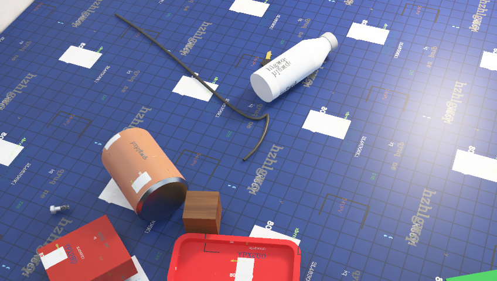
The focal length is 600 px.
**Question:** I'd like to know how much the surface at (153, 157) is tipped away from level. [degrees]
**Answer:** 24

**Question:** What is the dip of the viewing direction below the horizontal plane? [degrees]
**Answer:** 50

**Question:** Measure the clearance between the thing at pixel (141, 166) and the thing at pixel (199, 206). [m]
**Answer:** 0.005

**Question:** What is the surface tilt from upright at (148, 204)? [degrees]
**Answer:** 0

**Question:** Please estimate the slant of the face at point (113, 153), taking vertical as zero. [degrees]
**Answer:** 51

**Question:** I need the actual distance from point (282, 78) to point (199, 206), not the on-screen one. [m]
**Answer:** 0.247

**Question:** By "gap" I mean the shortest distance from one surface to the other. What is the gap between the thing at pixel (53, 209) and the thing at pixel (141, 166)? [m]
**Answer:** 0.068

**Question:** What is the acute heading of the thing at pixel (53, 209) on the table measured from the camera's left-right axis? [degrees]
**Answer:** 11

